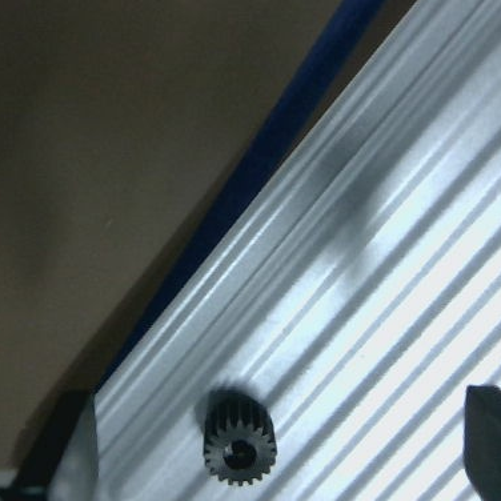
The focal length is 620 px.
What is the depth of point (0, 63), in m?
0.174
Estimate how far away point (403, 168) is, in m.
0.177
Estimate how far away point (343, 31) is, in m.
0.172
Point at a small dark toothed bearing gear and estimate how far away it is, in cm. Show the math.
Location: (241, 451)
Edge pixels: (204, 439), (275, 439)
Size in the image = 275 - 204 = 71 px
Real size ≈ 2.1 cm
Distance = focal length · real size / size in the image = 620 · 2.1 / 71 = 18.3 cm
